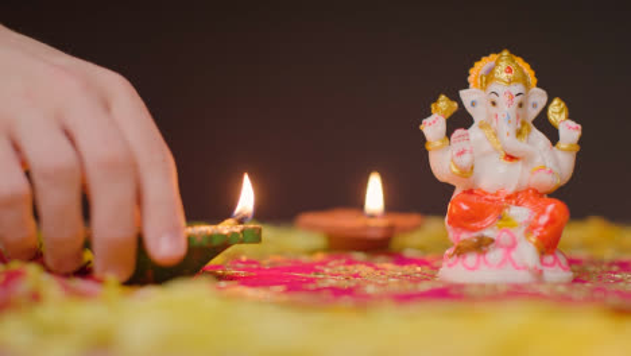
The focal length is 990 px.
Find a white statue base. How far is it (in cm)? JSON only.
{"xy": [503, 258], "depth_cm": 46.0}
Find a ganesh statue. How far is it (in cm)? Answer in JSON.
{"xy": [502, 177], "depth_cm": 48.0}
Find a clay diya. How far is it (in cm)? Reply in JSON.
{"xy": [202, 243], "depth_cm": 41.1}
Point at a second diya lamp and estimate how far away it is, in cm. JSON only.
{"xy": [360, 223], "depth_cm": 63.6}
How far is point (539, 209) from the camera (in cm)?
46.6
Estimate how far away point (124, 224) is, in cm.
38.8
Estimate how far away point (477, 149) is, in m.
0.487
